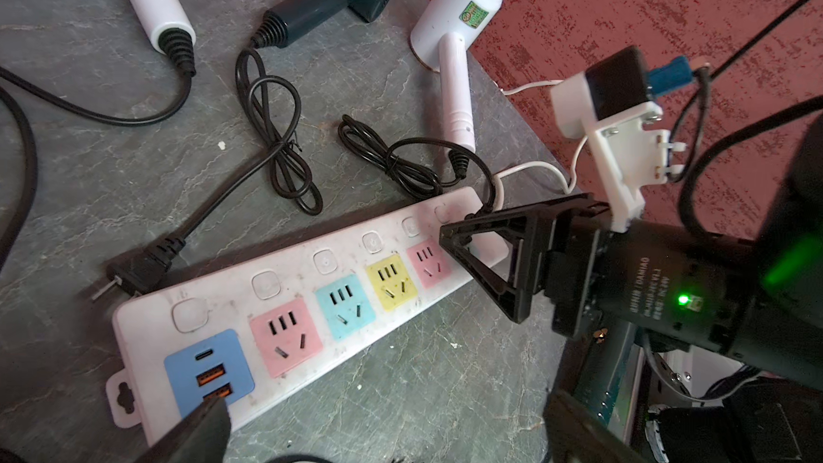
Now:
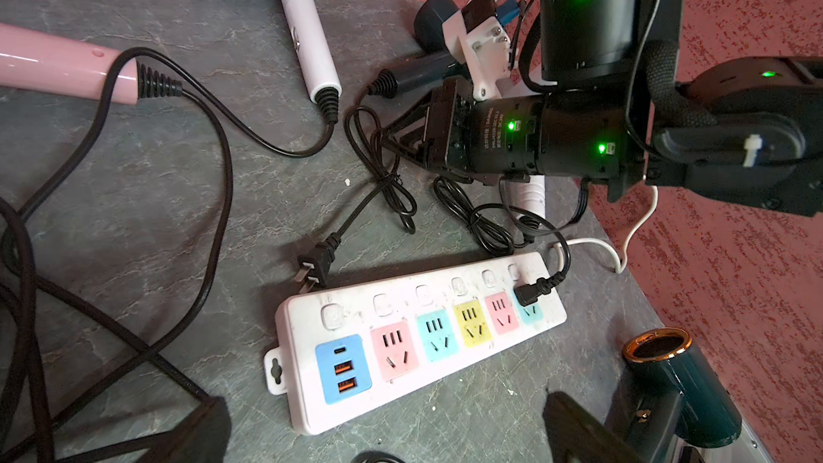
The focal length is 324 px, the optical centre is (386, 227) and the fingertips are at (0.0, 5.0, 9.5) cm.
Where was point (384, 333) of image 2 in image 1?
[271, 319]
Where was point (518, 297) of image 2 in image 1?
[447, 241]
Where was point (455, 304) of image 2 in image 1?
[368, 264]
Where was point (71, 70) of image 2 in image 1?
out of view
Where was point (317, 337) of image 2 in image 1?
[167, 346]
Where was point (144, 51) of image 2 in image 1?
out of view
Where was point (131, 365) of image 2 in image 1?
out of view
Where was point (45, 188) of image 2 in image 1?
out of view
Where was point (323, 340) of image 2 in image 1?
[177, 347]
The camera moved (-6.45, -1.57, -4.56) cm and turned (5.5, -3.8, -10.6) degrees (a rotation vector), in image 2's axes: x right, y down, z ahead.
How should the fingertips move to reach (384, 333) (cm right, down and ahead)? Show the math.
Same point in image 1: (271, 319)
Lens distortion: small
Without the rotation = (271, 319) rotated by (-5.5, 3.8, 10.6) degrees = (274, 330)
Disparity in x = 274 - 384 = -110 px
Pixels from centre = 274 - 386 = -112 px
Depth = (focal length × move right - pixels from centre × move ahead) / disparity = (324 × (-6.45) - (-112) × (-4.56)) / (-110) = (-2089.8 - 510.72) / (-110) = -2600.52 / (-110) = 23.6 cm
Right of the camera ≈ -0.1 cm
Down from the camera ≈ 7.3 cm
From the fingertips = (right, down, depth) - fingertips = (-0.1, 7.3, 23.6) - (0.0, 5.0, 9.5) = (-0.1, 2.3, 14.1) cm
Would the fingertips close on that exact spot? no
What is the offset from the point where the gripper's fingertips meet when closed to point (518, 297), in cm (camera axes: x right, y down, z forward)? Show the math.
Same point in image 1: (447, 241)
Lens distortion: small
Without the rotation = (447, 241) rotated by (-5.5, 3.8, 10.6) degrees = (464, 286)
Disparity in x = 464 - 518 = -54 px
Pixels from centre = 464 - 386 = 78 px
Depth = (focal length × move right - pixels from centre × move ahead) / disparity = (324 × (-6.45) - 78 × (-4.56)) / (-54) = (-2089.8 - (-355.68)) / (-54) = -1734.12 / (-54) = 32.1 cm
Right of the camera ≈ 13.1 cm
Down from the camera ≈ 6.6 cm
From the fingertips = (right, down, depth) - fingertips = (13.1, 6.6, 32.1) - (0.0, 5.0, 9.5) = (13.1, 1.6, 22.6) cm
Would the fingertips close on that exact spot? no
